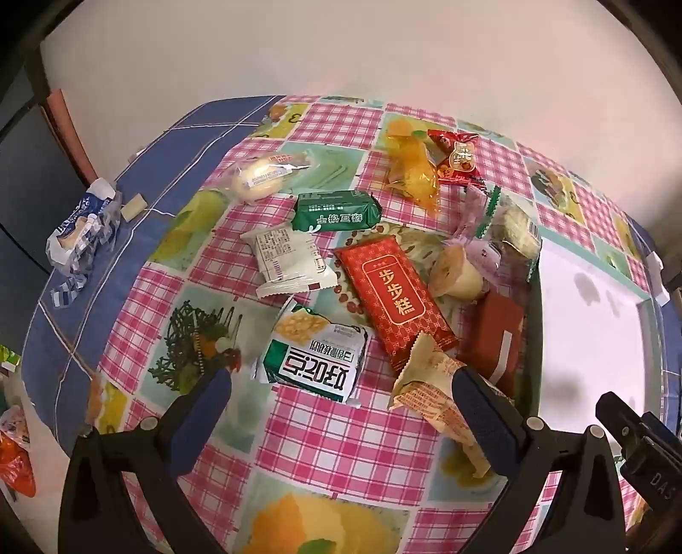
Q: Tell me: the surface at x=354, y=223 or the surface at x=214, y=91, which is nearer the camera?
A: surface at x=354, y=223
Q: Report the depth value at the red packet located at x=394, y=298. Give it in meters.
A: 0.203
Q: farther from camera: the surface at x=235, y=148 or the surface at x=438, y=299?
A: surface at x=235, y=148
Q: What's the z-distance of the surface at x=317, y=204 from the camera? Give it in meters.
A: 0.221
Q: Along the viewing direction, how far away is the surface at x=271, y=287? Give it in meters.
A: 0.197
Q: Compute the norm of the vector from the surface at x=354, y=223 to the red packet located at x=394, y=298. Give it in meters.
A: 0.076
